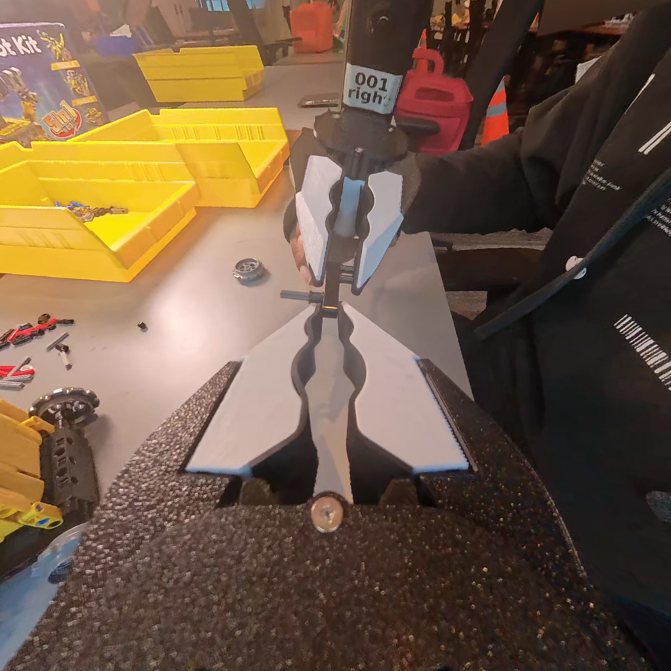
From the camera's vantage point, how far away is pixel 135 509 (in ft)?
0.18

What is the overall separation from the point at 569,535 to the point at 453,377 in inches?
4.85

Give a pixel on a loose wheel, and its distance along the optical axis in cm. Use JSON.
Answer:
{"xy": [249, 269], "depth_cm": 35.3}

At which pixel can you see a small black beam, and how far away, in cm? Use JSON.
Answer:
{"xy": [331, 295], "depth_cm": 15.2}

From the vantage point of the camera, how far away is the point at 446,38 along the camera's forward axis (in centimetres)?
369.1

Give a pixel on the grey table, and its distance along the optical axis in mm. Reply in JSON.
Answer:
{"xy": [188, 326], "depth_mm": 307}

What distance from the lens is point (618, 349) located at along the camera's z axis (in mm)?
142

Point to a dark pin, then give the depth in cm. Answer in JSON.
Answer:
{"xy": [296, 295], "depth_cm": 16.2}

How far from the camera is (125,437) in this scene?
0.23 m

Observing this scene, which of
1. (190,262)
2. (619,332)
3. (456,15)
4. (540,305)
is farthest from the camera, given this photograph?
(456,15)

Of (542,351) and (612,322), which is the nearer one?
(612,322)

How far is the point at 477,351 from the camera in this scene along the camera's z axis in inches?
10.51

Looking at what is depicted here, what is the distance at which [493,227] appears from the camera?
36.5 centimetres

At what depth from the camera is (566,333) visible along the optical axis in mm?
172

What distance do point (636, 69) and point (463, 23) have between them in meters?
5.36

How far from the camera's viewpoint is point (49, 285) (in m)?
0.36

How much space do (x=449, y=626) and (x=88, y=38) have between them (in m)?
0.96

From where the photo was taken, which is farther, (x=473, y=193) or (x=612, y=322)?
(x=473, y=193)

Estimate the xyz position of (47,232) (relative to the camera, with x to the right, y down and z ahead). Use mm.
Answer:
(-311, -112, 304)

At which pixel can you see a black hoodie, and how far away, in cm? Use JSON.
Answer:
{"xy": [581, 326], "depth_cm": 16.5}

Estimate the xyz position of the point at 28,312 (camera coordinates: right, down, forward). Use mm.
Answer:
(-360, -27, 330)

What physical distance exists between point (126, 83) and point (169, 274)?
0.76 m
